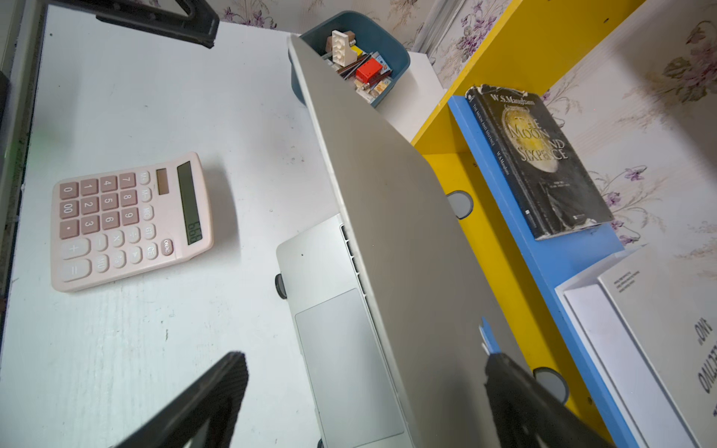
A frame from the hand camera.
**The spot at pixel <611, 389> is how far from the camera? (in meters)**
Seen from the camera, the spot at pixel <611, 389> lies at a depth of 0.253 m.

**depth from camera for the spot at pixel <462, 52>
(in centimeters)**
From the lens, the spot at pixel <462, 52> is about 61.3 cm away.

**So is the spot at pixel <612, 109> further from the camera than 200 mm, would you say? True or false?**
true

